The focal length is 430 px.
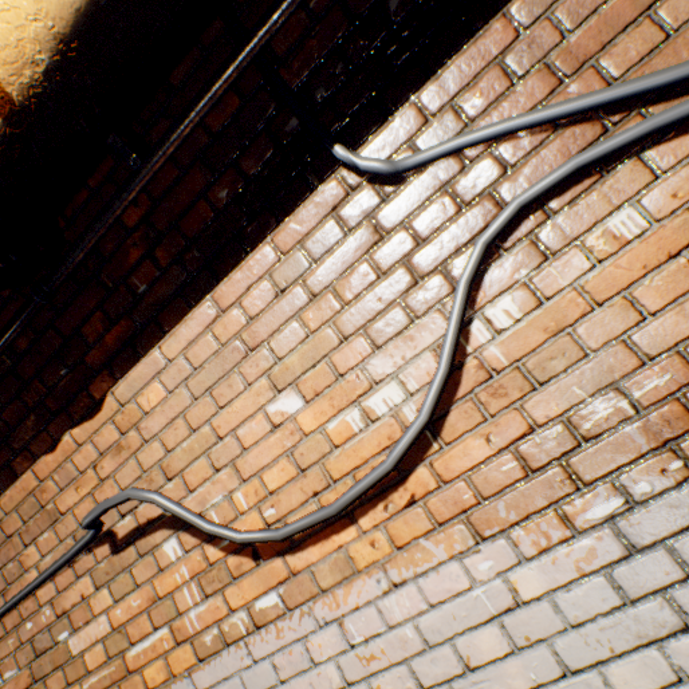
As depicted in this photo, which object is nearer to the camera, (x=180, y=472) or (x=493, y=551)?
(x=493, y=551)

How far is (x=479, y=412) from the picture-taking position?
1292mm

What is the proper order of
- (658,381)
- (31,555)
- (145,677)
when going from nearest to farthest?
(658,381) < (145,677) < (31,555)

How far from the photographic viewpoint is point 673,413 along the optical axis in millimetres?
1127

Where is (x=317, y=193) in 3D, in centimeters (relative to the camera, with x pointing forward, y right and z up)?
(148, -10, 50)

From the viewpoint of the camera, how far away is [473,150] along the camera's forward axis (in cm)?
137

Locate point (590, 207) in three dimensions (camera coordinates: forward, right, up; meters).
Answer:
(1.26, 0.67, 0.37)

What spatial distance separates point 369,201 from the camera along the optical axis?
1450 mm

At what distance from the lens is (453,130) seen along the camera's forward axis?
4.54 feet

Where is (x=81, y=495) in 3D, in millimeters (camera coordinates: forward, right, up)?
(1801, -1191, -680)

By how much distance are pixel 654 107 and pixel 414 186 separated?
0.62 meters

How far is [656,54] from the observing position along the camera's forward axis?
1.25 metres

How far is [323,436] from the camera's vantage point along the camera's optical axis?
1457 millimetres

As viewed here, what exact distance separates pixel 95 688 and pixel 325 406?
165 cm

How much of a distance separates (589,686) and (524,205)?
1.28m

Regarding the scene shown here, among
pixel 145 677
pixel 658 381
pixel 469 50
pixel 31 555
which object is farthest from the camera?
pixel 31 555

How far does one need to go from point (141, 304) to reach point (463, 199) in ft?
4.01

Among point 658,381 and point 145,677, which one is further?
point 145,677

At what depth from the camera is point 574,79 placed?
51.1 inches

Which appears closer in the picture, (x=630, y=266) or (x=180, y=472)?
(x=630, y=266)

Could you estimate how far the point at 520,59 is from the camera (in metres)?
1.33

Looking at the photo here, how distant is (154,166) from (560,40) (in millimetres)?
1174

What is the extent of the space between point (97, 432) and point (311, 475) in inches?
39.8
